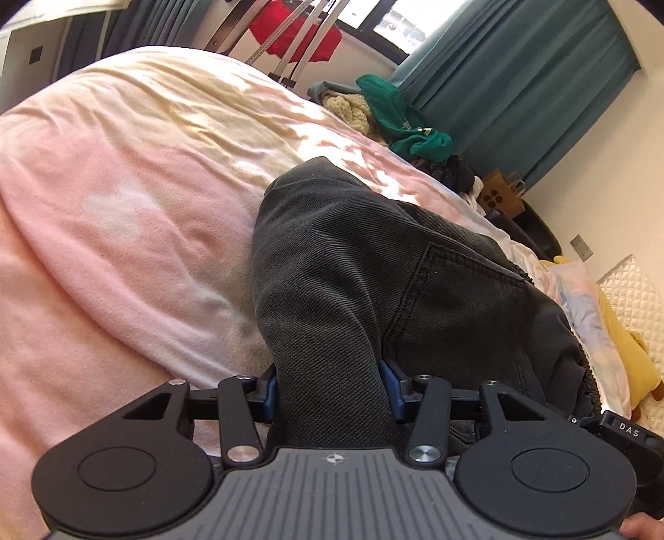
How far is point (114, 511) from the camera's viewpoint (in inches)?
1.41

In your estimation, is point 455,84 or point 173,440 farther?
point 455,84

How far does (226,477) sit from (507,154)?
2.205m

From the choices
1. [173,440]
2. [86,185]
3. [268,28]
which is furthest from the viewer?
[268,28]

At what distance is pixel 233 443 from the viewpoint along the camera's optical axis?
0.066m

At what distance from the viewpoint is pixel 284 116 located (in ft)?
1.360

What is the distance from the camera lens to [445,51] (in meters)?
1.212

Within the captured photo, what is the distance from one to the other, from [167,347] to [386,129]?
1.506m

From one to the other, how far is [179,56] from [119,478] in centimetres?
53.7

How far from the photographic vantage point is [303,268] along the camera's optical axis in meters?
0.146

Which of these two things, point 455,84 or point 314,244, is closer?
point 314,244

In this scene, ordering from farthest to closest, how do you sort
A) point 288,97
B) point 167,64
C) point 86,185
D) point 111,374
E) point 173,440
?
point 288,97, point 167,64, point 86,185, point 111,374, point 173,440

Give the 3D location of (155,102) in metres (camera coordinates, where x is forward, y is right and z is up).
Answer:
(0.263, -0.204, 0.213)

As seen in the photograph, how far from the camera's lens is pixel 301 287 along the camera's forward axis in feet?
0.455

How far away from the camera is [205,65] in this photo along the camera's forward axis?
0.357 m

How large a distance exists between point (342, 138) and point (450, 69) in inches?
54.39

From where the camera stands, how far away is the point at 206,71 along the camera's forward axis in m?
0.351

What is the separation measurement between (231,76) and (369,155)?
28.6cm

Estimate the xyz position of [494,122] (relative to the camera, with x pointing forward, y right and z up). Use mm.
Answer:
(1520, 984, 1023)

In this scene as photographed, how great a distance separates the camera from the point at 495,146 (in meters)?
1.639

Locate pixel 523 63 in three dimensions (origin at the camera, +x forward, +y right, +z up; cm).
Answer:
(120.1, 111.4, 132.9)

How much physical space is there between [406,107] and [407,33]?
21.15 inches

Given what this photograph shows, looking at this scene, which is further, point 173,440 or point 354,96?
point 354,96
